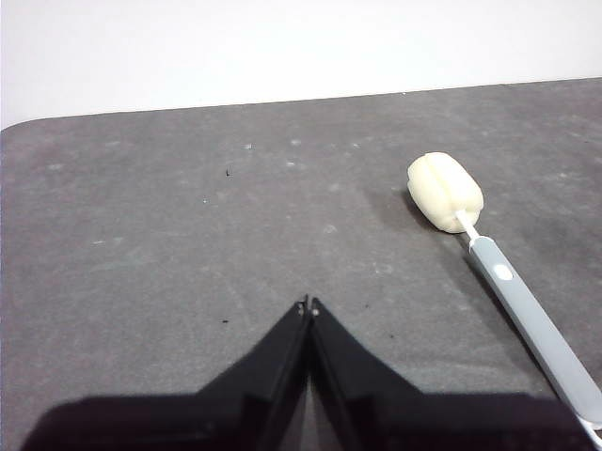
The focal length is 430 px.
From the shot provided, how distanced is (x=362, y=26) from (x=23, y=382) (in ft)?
2.12

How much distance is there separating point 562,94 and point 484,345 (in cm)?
63.2

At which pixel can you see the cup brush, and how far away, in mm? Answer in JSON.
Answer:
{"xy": [498, 273], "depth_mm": 307}

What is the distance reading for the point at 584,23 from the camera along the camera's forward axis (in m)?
0.74

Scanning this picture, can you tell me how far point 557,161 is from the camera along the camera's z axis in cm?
51.4

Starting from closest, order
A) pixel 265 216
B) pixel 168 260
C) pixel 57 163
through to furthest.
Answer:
pixel 168 260
pixel 265 216
pixel 57 163

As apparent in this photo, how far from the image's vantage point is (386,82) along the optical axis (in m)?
0.74

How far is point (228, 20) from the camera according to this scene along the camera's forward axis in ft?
2.12

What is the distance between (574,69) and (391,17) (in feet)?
1.22

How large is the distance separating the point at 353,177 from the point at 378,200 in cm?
5.8

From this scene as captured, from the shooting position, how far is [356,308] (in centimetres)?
30.5

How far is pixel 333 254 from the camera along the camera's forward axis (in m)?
0.36

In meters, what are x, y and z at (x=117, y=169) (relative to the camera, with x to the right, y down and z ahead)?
(-0.229, -0.068, 0.513)

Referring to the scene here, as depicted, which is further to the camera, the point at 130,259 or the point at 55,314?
the point at 130,259

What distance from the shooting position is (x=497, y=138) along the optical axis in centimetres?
57.5

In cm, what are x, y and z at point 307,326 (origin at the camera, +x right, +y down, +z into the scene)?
(0.0, 2.6, 11.0)

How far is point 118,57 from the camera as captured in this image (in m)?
0.65

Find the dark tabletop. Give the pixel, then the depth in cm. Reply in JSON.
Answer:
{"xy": [141, 235], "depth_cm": 39.1}

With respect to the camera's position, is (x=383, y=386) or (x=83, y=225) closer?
(x=383, y=386)
